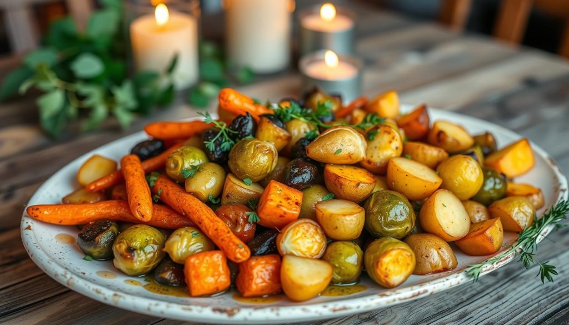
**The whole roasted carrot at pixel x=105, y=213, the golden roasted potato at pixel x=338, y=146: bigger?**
whole roasted carrot

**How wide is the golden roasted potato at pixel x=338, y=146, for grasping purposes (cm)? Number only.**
2.6

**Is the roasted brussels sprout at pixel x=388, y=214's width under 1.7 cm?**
no

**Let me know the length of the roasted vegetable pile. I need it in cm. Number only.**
35.3

